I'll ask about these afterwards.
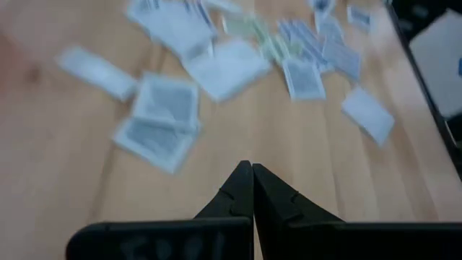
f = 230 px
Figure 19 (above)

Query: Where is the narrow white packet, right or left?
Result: Left
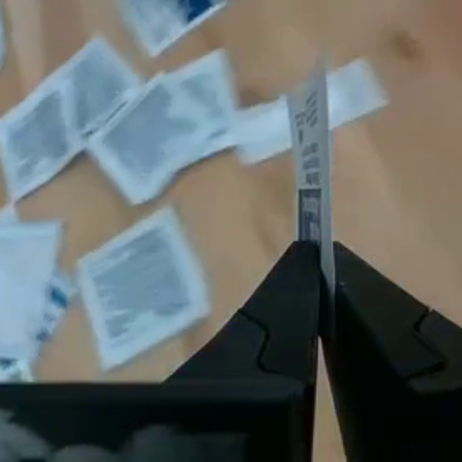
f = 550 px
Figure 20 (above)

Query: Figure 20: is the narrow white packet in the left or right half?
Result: Left
